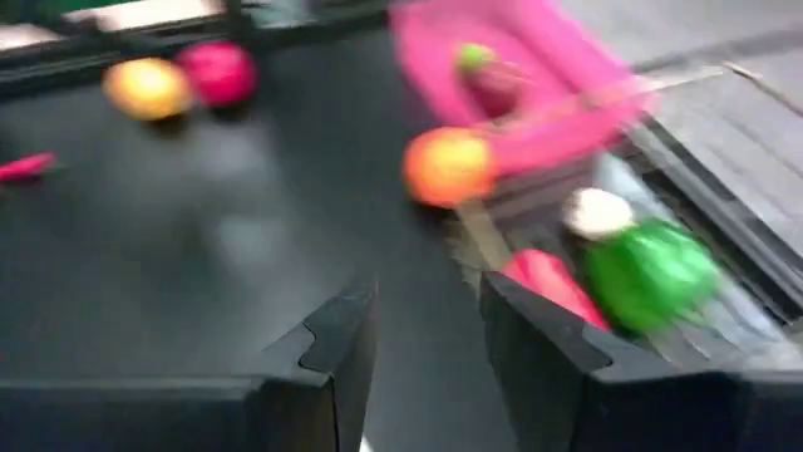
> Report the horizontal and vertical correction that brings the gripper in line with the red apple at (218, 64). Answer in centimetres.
Left by 21.0 cm, then up by 6.2 cm.
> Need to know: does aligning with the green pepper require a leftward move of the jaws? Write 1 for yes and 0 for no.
0
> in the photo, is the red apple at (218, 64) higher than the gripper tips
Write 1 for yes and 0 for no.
1.
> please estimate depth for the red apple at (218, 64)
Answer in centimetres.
~44.8 cm.
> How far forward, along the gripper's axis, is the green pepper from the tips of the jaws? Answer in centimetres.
~16.4 cm.
